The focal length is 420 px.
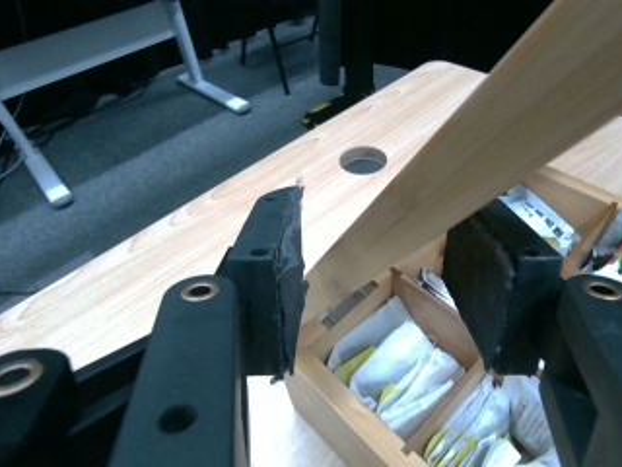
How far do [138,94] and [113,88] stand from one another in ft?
0.36

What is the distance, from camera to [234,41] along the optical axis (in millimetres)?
2365

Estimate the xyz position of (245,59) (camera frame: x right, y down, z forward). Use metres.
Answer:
(-0.334, -0.909, 2.233)

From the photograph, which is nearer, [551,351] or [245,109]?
[551,351]

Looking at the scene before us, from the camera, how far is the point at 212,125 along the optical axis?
1808 mm

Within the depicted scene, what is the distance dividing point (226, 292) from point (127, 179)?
5.480 ft

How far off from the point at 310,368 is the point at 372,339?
0.166 ft

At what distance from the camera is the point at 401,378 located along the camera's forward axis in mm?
231

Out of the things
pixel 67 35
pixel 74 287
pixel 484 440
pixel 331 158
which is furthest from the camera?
pixel 67 35

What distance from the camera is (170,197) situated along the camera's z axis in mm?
1502

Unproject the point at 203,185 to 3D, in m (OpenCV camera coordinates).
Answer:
(-0.377, -0.169, 1.530)

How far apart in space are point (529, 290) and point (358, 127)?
43.4cm

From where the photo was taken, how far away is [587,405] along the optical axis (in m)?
0.07

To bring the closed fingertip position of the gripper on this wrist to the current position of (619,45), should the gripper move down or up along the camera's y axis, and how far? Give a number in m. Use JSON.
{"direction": "up", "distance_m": 0.024}

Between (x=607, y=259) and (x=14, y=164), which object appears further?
(x=14, y=164)

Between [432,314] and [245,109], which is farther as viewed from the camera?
[245,109]

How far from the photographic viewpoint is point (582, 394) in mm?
66

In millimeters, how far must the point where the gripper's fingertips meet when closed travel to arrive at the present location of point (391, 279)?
137

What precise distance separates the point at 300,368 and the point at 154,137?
5.792 feet

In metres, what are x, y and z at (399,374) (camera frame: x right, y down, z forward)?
(0.050, 0.078, 0.231)

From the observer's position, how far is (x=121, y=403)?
0.07m

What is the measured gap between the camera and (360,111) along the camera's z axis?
51.2cm

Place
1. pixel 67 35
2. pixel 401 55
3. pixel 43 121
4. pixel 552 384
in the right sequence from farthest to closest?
1. pixel 43 121
2. pixel 67 35
3. pixel 401 55
4. pixel 552 384

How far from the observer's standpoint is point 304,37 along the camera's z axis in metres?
2.31

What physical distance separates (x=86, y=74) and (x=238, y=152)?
0.85m

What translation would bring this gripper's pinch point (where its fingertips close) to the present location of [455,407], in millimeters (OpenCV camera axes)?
(51, 82, 87)

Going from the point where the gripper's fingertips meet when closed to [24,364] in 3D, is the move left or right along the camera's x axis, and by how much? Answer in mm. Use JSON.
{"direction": "left", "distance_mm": 59}
